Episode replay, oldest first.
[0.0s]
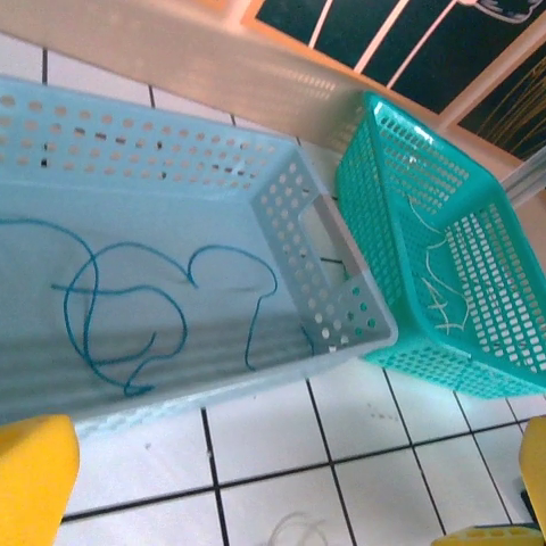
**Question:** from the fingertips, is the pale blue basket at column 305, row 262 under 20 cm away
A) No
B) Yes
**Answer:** A

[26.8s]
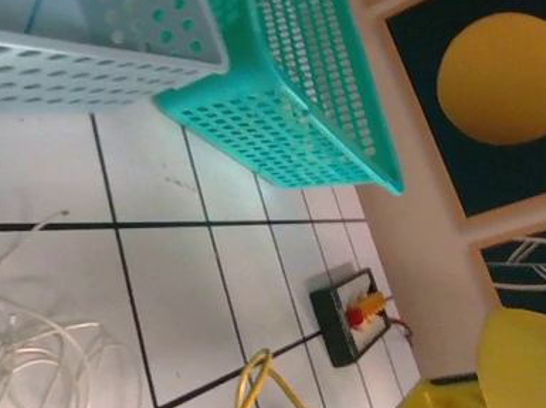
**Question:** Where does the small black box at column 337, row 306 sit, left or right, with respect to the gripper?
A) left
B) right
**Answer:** B

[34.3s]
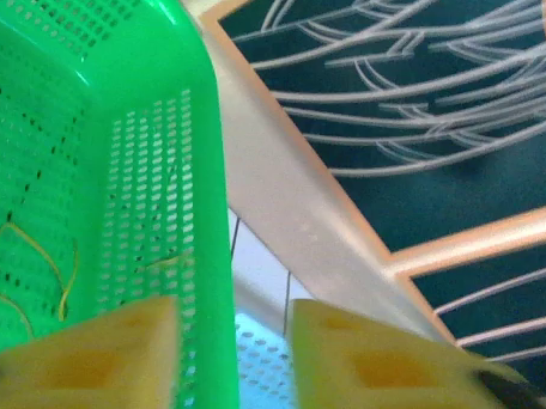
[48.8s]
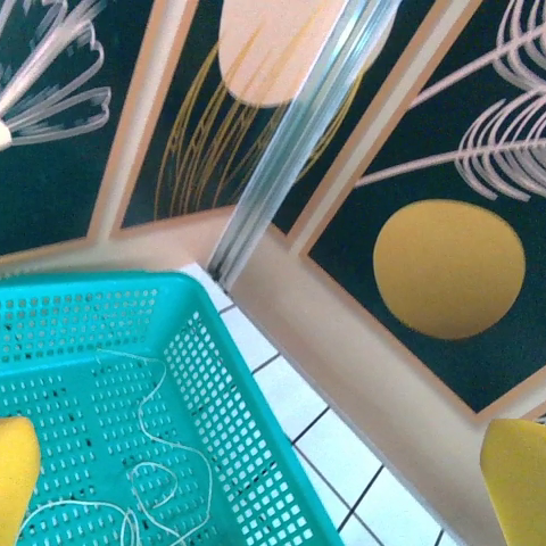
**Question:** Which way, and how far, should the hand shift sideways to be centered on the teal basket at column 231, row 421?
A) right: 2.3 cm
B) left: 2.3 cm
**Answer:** B

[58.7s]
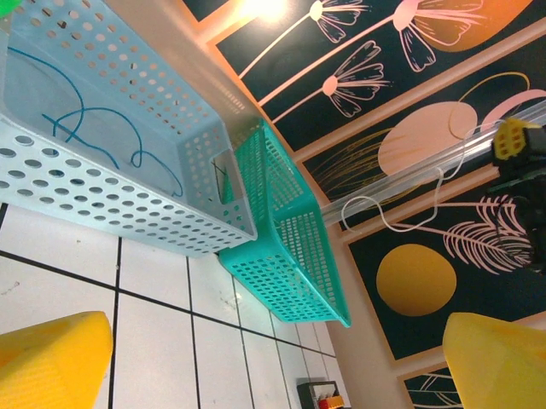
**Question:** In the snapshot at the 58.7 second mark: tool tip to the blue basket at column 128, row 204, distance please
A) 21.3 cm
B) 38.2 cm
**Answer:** A

